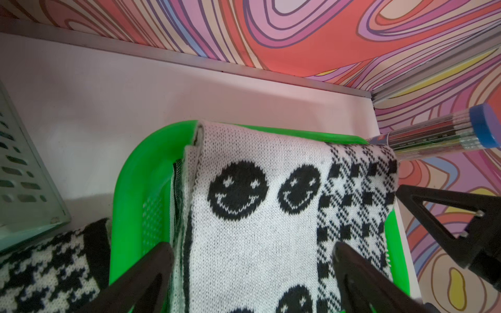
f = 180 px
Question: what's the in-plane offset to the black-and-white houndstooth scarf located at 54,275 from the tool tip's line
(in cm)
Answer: 15.9 left, then 5.8 down

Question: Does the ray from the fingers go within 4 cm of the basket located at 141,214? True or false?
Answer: false

